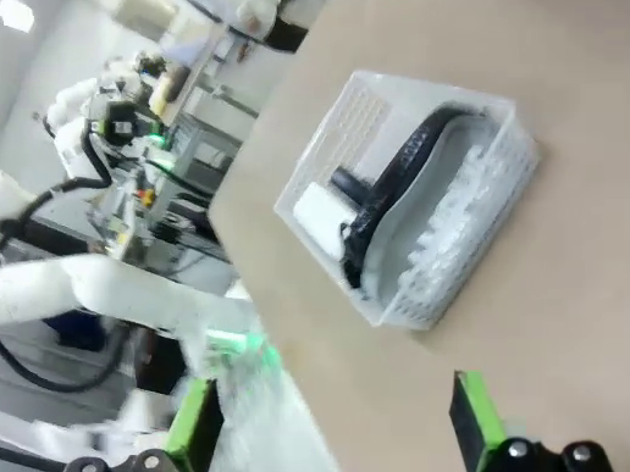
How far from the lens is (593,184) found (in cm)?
31.2

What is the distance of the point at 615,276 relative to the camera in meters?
0.274

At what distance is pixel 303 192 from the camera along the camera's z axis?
585 millimetres

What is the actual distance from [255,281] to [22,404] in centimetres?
308.0

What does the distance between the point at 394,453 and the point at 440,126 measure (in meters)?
0.297

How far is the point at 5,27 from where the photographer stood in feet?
9.664

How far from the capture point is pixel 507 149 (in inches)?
13.21

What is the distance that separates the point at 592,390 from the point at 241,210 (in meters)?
0.725

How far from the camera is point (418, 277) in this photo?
0.358 metres

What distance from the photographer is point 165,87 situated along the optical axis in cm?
201.0

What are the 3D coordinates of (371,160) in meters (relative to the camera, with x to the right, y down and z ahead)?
(0.075, -0.101, 0.575)

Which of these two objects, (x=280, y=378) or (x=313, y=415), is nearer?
(x=313, y=415)

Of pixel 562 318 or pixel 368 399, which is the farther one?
pixel 368 399

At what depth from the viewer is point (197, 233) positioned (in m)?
2.390

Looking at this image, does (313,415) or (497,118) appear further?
(313,415)

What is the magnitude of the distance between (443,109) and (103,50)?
5.488 metres

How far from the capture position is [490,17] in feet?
1.566

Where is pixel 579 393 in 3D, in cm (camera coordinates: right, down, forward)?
(19.3, 11.3, 26.5)

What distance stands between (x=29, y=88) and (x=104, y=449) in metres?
5.058

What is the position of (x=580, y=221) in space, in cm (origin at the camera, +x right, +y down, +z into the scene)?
(21.6, -1.3, 31.4)

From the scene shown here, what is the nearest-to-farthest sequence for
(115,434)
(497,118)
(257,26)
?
(497,118)
(115,434)
(257,26)

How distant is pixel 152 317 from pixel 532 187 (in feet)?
2.390

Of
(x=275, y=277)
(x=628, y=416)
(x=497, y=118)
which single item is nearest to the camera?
(x=628, y=416)
